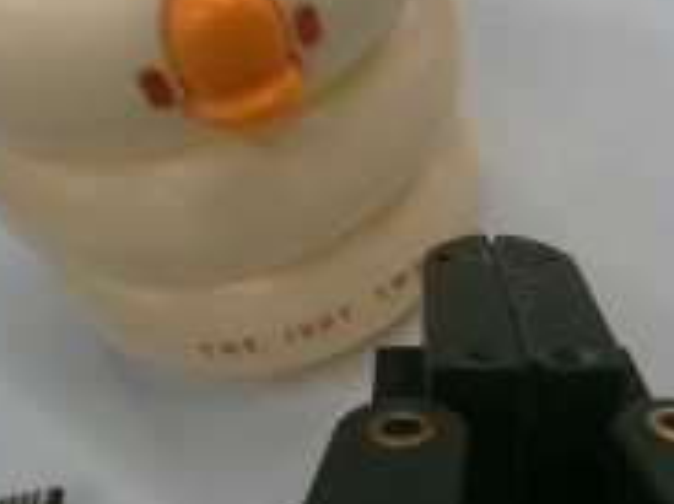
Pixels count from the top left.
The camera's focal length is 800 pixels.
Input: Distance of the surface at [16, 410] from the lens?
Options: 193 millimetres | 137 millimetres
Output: 193 millimetres
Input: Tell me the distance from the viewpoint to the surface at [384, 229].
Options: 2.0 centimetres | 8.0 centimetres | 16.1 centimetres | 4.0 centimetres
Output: 16.1 centimetres
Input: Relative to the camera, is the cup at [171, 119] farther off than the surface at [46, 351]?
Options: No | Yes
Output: No
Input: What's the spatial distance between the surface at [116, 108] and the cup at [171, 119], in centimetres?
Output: 0.8 centimetres
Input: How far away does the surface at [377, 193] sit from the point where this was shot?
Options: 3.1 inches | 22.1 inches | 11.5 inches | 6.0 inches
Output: 6.0 inches
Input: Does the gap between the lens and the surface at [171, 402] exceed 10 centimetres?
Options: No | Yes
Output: Yes
